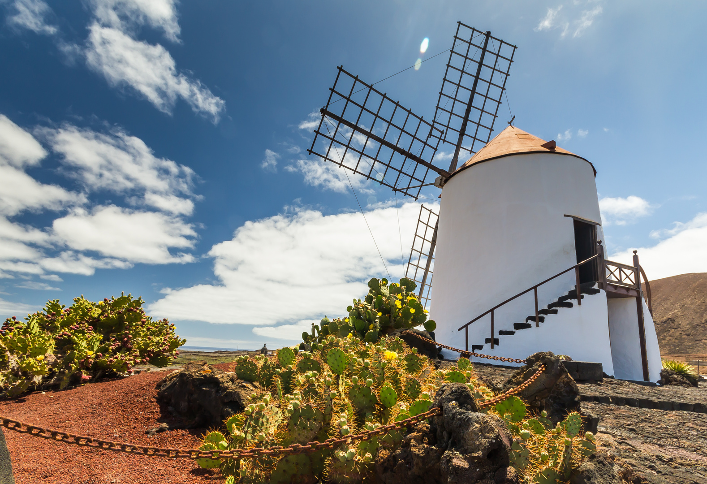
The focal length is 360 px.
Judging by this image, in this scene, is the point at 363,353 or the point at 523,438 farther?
the point at 363,353

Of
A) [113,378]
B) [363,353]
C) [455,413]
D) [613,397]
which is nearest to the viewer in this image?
[455,413]

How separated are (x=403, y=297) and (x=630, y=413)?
158 inches

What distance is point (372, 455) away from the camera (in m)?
2.36

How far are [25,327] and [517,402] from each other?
717 cm

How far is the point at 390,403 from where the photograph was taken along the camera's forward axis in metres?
2.74

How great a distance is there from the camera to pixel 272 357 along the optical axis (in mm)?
5566

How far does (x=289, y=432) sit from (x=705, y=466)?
10.9 feet

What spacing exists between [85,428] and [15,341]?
253 centimetres

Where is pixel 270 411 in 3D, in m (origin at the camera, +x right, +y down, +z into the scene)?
(-0.65, 1.32, 2.80)

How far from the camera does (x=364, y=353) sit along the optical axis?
156 inches

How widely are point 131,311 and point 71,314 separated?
88cm

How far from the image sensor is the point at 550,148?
9.94 meters

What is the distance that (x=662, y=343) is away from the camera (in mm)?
31000

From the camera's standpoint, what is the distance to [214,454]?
2.01 m

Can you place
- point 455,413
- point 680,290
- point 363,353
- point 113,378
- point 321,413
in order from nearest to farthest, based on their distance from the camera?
point 455,413 → point 321,413 → point 363,353 → point 113,378 → point 680,290

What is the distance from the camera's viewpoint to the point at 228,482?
8.43 feet

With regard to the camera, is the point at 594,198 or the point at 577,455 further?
the point at 594,198

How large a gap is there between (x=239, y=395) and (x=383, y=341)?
5.76 ft

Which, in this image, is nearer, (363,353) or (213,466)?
(213,466)

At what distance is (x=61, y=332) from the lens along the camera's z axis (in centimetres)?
585

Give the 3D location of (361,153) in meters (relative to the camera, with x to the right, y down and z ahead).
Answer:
(0.28, -3.15, 12.66)

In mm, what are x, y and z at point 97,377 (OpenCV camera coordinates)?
(-4187, 2209, 5852)
